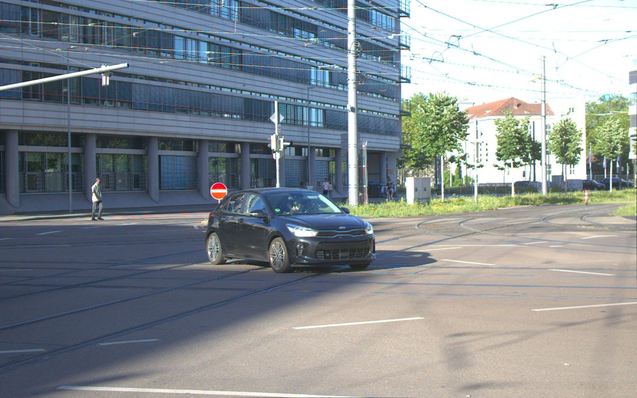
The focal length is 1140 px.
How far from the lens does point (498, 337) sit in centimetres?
1095

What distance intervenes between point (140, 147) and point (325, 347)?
188ft

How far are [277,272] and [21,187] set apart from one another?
135 ft

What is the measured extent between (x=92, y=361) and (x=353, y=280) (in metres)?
8.16

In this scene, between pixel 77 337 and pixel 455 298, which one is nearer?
pixel 77 337

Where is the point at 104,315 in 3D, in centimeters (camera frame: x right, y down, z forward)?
(-250, 141, 1339)

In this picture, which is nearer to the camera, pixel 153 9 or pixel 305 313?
pixel 305 313

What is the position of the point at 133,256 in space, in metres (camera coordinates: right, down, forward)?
(-3.89, 1.30, 24.18)

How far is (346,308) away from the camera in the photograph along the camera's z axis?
44.9ft

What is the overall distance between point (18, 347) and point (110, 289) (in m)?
6.11

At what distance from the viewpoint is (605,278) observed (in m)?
17.3

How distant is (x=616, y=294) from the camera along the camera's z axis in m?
14.8

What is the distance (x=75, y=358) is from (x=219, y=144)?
63.9m

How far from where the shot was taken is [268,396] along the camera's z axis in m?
8.03

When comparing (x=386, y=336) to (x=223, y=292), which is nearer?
(x=386, y=336)

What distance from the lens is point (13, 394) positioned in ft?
27.1

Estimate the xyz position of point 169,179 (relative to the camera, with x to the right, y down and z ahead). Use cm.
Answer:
(-885, -90, 6822)

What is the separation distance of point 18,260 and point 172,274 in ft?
19.2

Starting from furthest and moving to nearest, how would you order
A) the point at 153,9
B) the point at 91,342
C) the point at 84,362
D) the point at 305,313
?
the point at 153,9, the point at 305,313, the point at 91,342, the point at 84,362

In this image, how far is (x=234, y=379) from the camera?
28.8ft

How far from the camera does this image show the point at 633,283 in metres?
16.3

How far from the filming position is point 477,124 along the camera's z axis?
60.0 m

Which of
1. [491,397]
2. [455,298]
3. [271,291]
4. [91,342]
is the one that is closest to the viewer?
[491,397]
